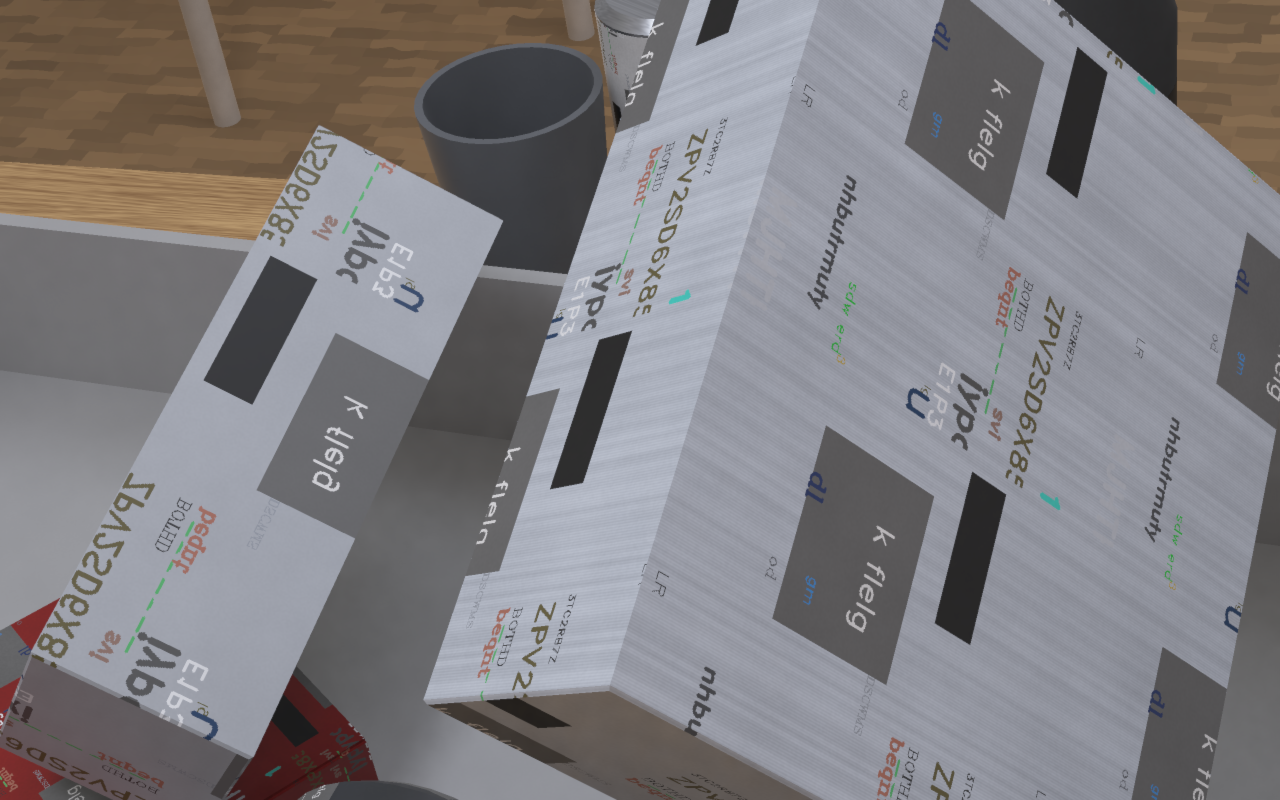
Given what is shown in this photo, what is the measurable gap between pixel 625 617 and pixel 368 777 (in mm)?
270

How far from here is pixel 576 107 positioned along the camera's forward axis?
32.09 inches

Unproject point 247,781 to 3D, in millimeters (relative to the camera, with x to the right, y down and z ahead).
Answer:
(-114, 111, 660)

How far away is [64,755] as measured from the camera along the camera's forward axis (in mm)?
625

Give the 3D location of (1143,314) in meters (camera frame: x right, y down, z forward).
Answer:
(0.119, -0.020, 0.534)

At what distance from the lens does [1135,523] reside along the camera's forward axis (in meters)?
0.521

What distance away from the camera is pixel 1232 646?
0.537 meters

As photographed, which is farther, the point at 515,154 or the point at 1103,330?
the point at 515,154

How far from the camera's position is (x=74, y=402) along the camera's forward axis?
2.824 feet

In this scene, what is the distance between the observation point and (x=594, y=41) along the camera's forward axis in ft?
7.794

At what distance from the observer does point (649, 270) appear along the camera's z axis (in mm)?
481

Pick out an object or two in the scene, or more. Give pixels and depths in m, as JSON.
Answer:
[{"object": "box", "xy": [251, 485], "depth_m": 0.623}]

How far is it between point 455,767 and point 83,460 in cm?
22.5

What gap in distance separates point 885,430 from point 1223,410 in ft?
0.381

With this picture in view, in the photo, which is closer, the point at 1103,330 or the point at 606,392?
the point at 606,392

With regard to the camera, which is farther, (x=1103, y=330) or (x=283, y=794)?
(x=283, y=794)

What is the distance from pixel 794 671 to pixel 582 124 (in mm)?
361

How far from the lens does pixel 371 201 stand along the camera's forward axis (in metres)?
0.680
